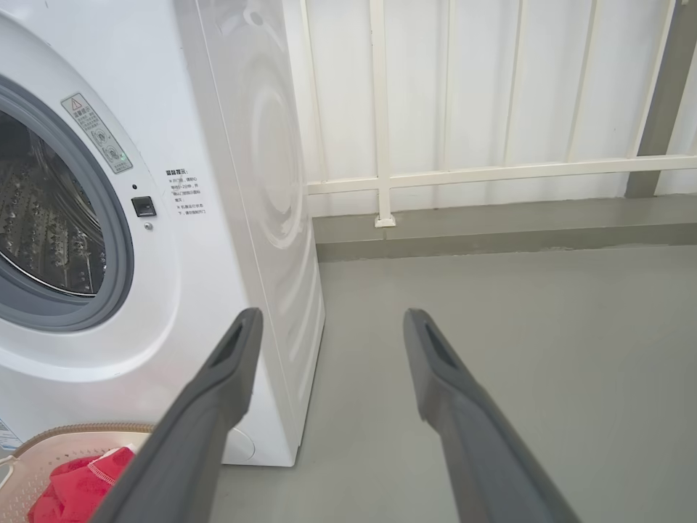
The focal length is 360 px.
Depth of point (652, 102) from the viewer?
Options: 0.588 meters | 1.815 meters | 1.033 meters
1.033 meters

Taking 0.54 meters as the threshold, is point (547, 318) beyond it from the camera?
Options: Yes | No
Yes

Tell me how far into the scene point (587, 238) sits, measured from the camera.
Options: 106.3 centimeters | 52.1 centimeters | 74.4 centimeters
106.3 centimeters

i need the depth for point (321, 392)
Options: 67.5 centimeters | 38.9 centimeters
67.5 centimeters

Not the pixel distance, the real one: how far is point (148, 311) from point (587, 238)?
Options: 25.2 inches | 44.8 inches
44.8 inches

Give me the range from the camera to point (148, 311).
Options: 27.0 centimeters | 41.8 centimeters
41.8 centimeters

